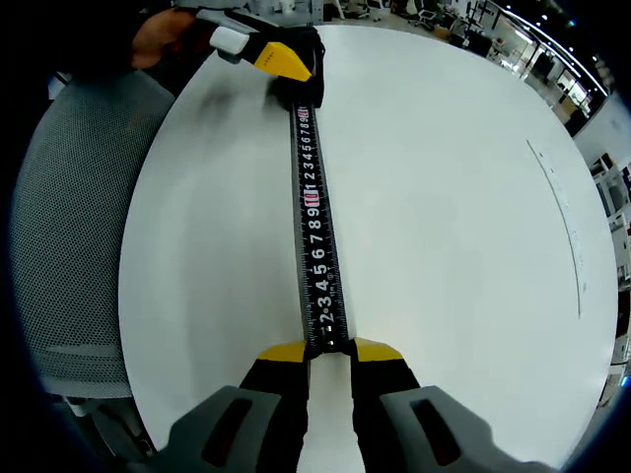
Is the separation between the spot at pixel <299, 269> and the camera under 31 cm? yes
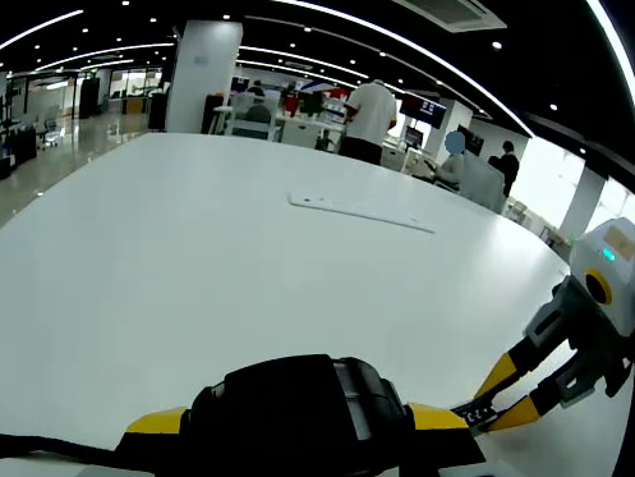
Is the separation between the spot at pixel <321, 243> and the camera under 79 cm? yes
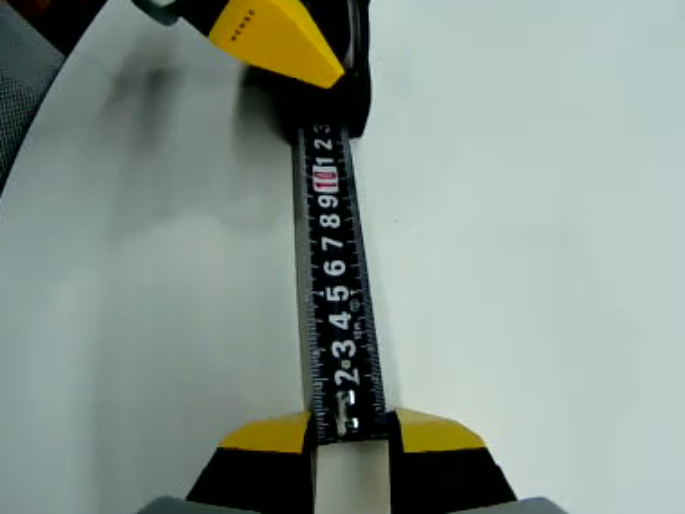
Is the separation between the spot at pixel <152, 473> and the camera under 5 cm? no
